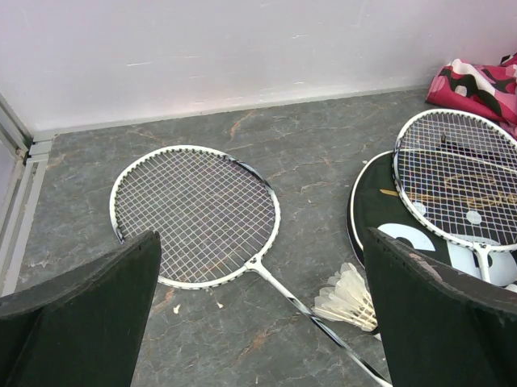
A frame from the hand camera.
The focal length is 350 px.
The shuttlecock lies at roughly 34 centimeters from the camera.
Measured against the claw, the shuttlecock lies right.
